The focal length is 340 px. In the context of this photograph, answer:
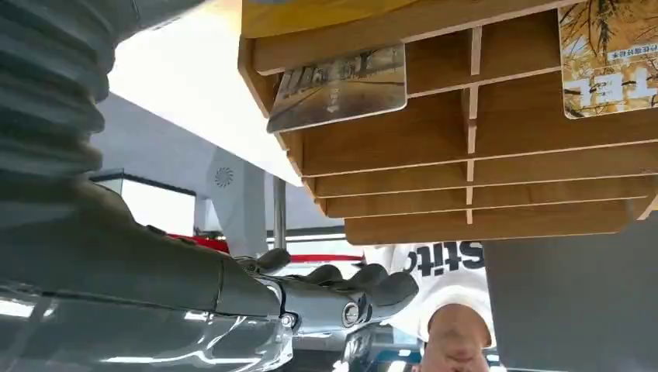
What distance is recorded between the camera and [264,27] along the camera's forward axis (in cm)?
14.6

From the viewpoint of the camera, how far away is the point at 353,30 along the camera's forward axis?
5.33 inches

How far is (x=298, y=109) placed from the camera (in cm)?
13.0

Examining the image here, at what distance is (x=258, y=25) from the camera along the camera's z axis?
147mm

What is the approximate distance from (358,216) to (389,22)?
0.14 metres

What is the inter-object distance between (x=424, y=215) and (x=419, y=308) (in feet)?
2.30

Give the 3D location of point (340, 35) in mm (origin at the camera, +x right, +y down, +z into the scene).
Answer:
(4, -63, 138)

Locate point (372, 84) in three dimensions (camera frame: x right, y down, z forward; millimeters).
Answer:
(16, -37, 121)

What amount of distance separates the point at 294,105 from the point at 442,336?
2.701 ft

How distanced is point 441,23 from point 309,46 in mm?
53

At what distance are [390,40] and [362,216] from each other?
140mm

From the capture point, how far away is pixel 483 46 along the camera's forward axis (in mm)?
143

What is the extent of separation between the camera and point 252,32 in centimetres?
14.8

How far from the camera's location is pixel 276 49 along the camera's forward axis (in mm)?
150

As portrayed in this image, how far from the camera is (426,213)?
10.00 inches

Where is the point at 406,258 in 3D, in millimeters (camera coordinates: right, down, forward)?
(206, 189, 903)

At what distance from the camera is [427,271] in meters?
0.87
